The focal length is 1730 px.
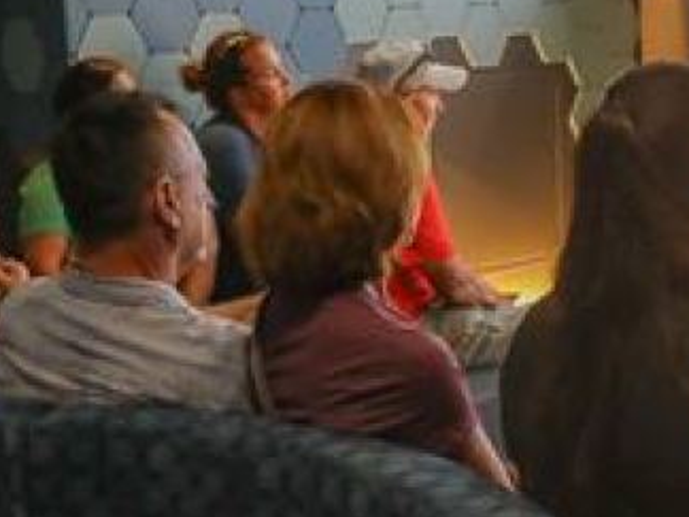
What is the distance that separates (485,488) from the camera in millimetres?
1542

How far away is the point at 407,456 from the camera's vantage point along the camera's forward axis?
168cm

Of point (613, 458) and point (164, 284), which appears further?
point (164, 284)

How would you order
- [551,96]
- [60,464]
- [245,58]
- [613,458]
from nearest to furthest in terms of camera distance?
1. [613,458]
2. [60,464]
3. [245,58]
4. [551,96]

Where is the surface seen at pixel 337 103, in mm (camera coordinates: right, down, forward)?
(-6, -188, 2137)

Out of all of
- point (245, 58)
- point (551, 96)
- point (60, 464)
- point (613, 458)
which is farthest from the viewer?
point (551, 96)

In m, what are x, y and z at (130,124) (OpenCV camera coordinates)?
(-0.26, -0.16, 2.21)

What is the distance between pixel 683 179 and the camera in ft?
5.37

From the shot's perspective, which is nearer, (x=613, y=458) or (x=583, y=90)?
(x=613, y=458)

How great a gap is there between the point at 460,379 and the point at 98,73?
1.80 meters

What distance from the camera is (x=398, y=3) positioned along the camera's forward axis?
4934 millimetres

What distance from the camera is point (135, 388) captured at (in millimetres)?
2125

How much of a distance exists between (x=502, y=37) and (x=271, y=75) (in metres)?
1.65

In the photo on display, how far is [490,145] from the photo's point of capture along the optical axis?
5.26 m

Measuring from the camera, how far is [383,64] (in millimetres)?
3903

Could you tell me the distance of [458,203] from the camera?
17.1 feet

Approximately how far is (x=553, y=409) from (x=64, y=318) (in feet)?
2.50

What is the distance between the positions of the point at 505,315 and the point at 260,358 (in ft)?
5.40

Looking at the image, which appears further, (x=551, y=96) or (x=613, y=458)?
(x=551, y=96)

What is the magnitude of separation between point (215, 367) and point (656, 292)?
0.67m

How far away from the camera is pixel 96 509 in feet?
6.46

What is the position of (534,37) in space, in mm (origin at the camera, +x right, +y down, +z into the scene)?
(585, -678, 5306)

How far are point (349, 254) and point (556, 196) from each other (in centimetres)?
348
